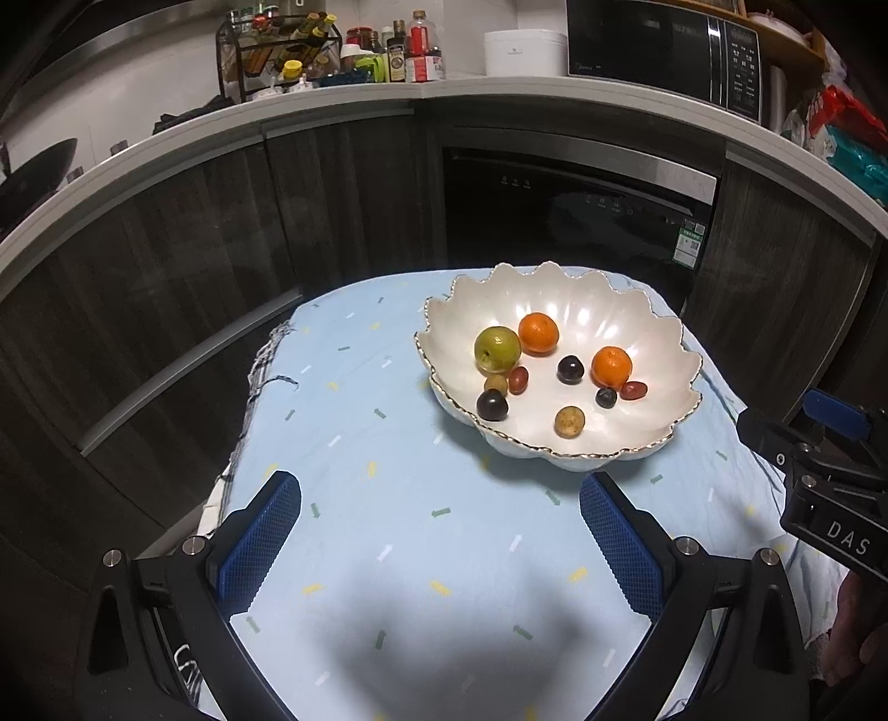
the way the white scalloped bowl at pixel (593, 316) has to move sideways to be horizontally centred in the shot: left.
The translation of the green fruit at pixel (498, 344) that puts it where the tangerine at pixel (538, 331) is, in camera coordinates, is 1.9 in to the right, 0.6 in up and 1.0 in forward.
